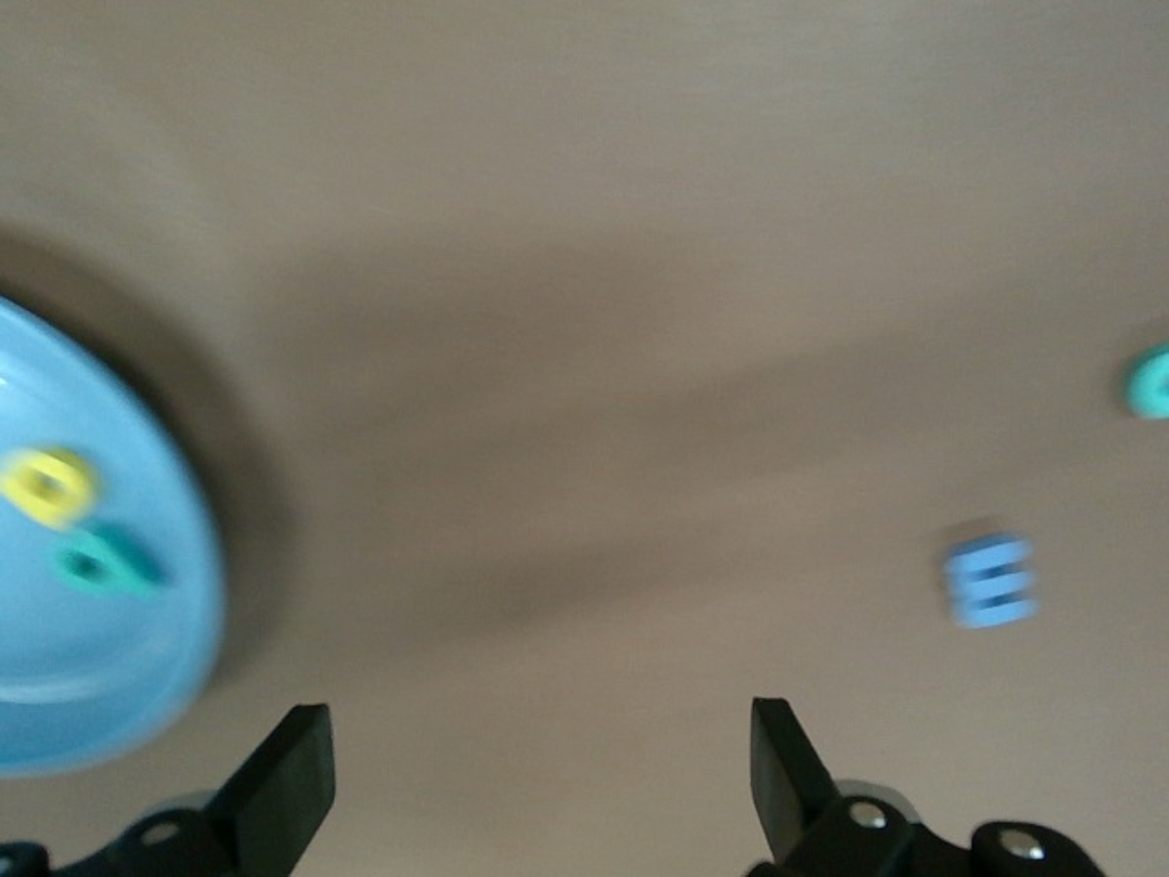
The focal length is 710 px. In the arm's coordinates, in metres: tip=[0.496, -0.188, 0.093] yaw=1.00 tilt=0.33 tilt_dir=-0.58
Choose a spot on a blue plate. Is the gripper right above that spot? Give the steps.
Blue plate: at (103, 667)
Spot straight below the gripper: (561, 505)
Offset right in the image ≈ -0.180 m
Offset up in the image ≈ -0.062 m
Image right, in the arm's axes = (cos(yaw), sin(yaw)) = (cos(1.00), sin(1.00)) = (0.540, 0.841)
Image up, in the arm's axes = (-sin(yaw), cos(yaw)) = (-0.841, 0.540)
Move = offset right × image right + offset up × image up = -0.180 × (0.540, 0.841) + (-0.062) × (-0.841, 0.540) = (-0.045, -0.185) m
New position = tip + move = (0.496, -0.188) + (-0.045, -0.185) = (0.451, -0.373) m
Distance to move = √((-0.045)² + (-0.185)²) = 0.190 m
Lined up (within 0.02 m)? 0.190 ≥ 0.02, so no
